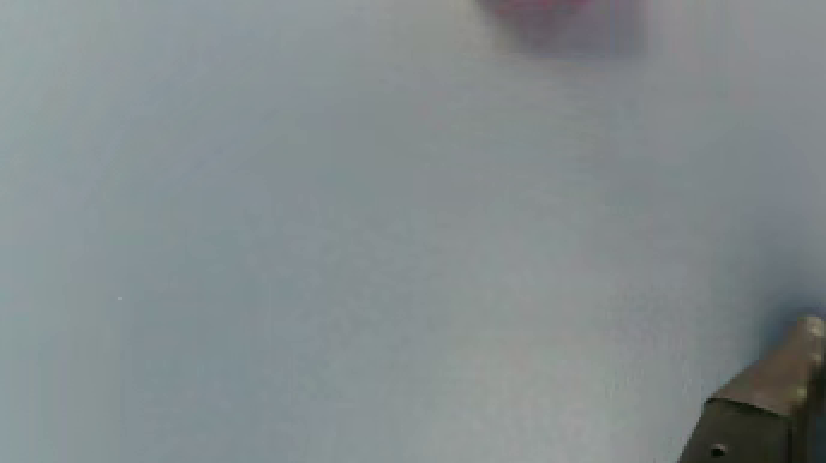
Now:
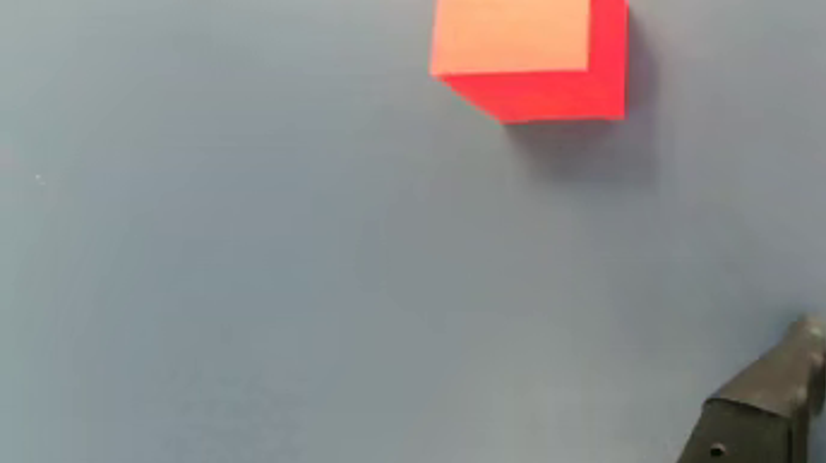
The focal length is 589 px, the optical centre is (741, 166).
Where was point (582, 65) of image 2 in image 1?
moved
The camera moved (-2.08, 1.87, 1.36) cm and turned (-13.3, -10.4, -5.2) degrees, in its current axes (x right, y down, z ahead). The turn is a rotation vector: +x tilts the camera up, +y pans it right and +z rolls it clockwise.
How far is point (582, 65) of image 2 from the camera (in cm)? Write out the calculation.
Same point in image 1: it moved, so can't triangulate
Depth ≈ 13.1 cm
